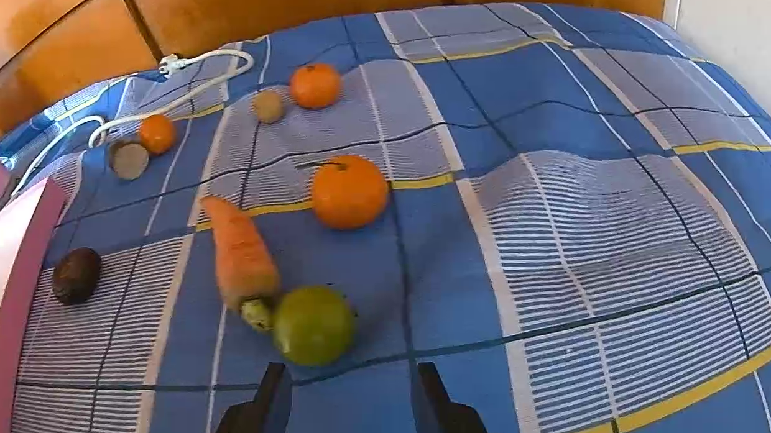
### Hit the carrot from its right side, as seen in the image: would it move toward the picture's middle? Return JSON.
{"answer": "no"}

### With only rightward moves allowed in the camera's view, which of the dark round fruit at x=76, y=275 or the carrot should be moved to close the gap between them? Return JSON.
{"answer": "the dark round fruit"}

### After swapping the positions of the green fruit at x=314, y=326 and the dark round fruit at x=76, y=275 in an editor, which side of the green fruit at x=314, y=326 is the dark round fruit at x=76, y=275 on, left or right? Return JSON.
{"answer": "right"}

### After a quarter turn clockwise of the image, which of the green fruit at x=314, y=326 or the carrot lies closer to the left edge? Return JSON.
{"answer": "the green fruit"}

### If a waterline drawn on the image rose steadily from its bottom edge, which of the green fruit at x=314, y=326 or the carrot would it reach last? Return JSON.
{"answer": "the carrot"}

